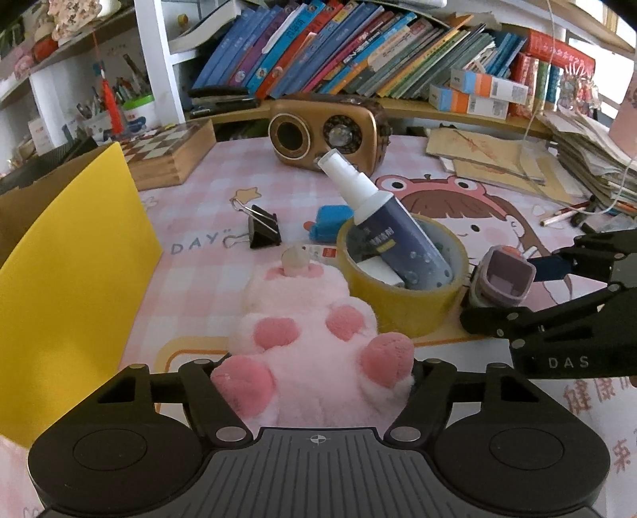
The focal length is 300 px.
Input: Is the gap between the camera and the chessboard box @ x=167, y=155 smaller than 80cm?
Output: Yep.
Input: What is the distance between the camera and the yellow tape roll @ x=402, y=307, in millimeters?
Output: Around 171mm.
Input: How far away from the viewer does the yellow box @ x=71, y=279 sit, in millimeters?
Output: About 136mm.
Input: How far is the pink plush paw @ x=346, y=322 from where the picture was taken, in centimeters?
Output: Close to 11.1cm.
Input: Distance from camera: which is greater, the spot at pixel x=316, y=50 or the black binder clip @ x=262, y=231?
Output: The spot at pixel x=316, y=50, it's more distant.
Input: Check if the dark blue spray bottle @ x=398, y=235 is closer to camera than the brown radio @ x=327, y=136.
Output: Yep.
